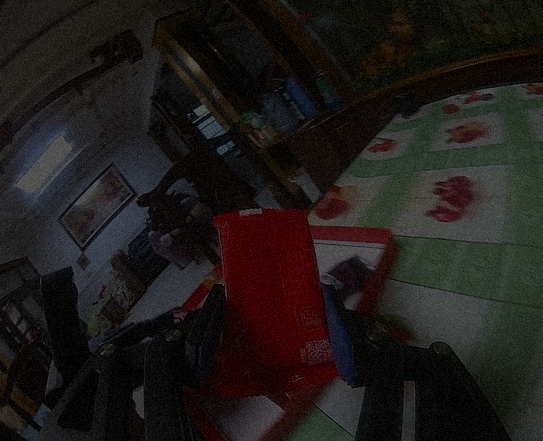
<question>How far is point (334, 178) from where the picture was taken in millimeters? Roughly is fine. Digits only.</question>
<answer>1693</answer>
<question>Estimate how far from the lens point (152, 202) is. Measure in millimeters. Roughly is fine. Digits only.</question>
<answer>636</answer>
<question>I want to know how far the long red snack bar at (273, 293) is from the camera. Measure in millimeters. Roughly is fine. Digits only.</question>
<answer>112</answer>
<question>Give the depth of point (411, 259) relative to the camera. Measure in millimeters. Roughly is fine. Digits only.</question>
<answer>202</answer>
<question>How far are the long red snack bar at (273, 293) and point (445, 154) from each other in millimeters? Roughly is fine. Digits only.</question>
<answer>351</answer>
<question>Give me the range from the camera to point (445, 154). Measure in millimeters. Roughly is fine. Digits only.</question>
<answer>284</answer>
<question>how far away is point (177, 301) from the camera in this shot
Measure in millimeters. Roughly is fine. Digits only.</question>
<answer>2606</answer>
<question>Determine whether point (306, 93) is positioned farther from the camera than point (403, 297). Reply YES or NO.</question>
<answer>YES</answer>
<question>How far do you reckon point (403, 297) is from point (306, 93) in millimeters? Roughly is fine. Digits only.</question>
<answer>1608</answer>
